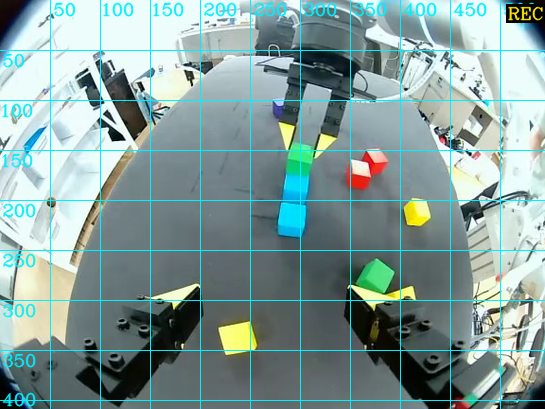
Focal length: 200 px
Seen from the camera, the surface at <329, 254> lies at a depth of 233 millimeters.
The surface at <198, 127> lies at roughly 366 millimeters from the camera.
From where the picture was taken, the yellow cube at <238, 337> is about 158 millimeters away.
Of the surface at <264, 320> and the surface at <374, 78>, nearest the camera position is the surface at <264, 320>.
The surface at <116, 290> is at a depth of 198 millimeters.
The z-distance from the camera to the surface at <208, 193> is 280 millimeters.
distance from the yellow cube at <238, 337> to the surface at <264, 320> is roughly 42 millimeters
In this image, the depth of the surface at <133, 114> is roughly 1402 millimeters.
